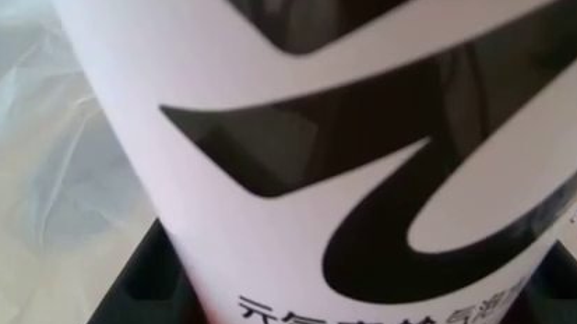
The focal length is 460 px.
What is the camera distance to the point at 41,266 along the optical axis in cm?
15.4

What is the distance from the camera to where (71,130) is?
0.16 m

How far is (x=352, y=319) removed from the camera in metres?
0.06

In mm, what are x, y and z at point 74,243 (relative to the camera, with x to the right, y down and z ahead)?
(-75, 29, 163)

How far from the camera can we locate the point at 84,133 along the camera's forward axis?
0.16 meters

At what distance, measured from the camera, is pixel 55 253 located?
0.16 meters

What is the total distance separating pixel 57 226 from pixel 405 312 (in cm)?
13.8

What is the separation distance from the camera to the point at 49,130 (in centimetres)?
15.0

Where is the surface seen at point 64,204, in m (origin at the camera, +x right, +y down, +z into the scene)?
(-0.078, 0.015, 0.163)

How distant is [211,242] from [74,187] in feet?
0.41

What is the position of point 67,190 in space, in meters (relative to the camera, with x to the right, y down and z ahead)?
(-0.077, 0.010, 0.163)

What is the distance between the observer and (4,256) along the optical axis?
0.15m

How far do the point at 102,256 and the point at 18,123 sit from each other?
55 mm

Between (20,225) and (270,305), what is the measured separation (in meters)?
0.12

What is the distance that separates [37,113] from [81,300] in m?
0.07

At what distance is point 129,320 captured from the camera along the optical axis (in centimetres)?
7.5

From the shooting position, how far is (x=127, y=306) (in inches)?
3.06
